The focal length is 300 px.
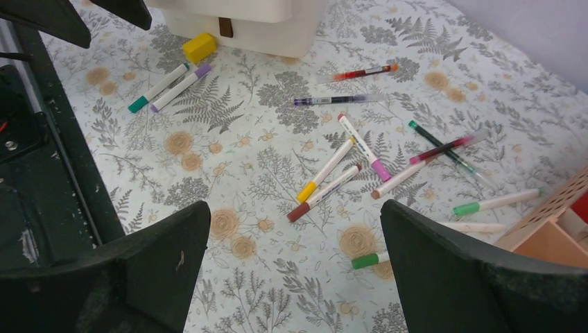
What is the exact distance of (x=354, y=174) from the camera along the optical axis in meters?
0.412

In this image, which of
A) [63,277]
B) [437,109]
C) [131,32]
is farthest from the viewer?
[131,32]

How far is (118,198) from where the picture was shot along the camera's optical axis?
0.401 meters

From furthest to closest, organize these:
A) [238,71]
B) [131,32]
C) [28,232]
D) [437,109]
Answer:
[131,32] > [238,71] > [437,109] > [28,232]

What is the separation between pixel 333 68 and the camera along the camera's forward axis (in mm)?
515

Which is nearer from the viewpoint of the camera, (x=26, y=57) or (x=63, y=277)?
(x=63, y=277)

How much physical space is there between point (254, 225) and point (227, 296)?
8.9cm

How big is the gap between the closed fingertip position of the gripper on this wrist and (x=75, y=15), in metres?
0.197

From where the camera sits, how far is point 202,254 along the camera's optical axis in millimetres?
137

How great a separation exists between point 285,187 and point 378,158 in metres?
0.140

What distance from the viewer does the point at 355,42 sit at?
1.791ft

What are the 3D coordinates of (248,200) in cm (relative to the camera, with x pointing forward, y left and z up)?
(40.0, 6.4, -4.1)

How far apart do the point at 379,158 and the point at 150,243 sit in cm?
37.9

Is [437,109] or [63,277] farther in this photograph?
[437,109]

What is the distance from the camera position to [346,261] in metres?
0.362

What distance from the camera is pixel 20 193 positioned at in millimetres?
402

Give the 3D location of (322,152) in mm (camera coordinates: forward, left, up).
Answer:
(434, -36, 24)

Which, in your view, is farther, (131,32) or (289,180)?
(131,32)

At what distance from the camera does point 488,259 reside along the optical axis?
0.074m

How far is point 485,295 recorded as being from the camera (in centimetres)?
6.7

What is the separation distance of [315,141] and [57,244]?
0.361m

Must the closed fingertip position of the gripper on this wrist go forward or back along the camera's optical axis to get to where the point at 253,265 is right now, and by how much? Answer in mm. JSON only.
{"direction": "forward", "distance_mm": 211}

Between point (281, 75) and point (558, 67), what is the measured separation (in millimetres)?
473

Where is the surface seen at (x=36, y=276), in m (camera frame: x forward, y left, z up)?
(0.053, 0.046, -0.019)

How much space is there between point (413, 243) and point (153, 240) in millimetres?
88

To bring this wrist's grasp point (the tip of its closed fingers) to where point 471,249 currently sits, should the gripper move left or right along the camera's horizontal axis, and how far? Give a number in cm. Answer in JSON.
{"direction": "right", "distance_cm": 5.0}

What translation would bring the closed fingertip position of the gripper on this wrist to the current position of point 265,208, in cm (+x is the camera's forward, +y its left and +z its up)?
(24.6, 4.0, -3.2)
